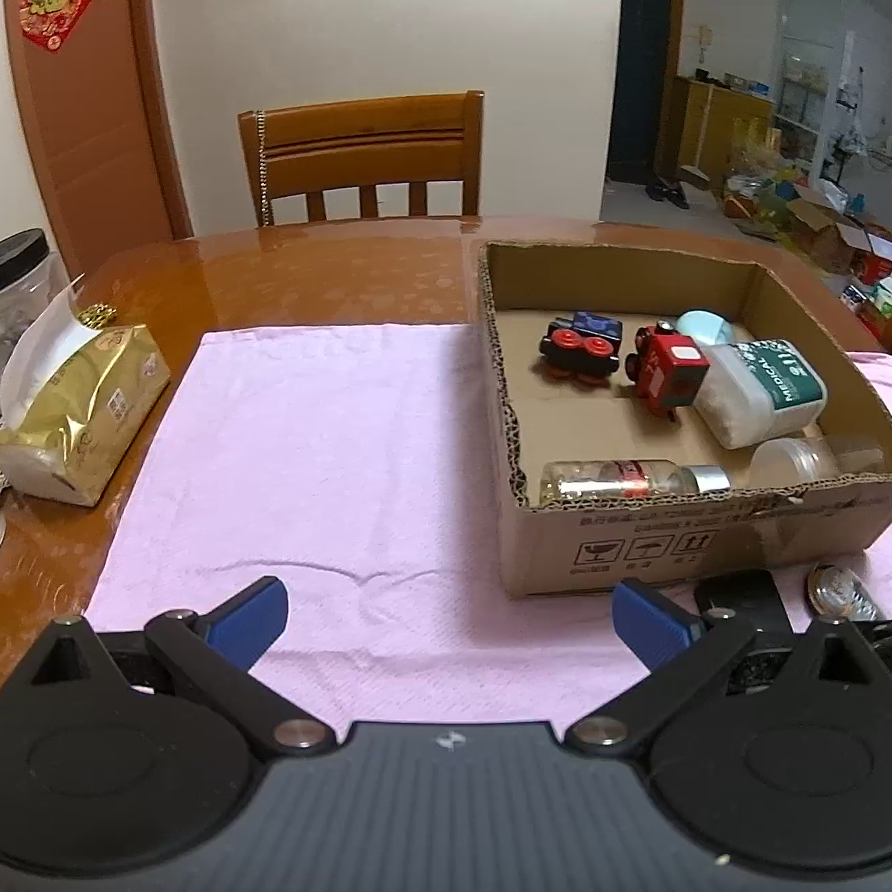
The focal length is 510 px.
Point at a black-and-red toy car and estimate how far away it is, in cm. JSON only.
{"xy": [580, 345], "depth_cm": 31.8}
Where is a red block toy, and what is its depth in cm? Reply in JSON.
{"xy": [667, 366], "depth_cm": 27.3}
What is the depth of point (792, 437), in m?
0.30
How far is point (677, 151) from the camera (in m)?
2.94
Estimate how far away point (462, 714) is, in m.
0.21
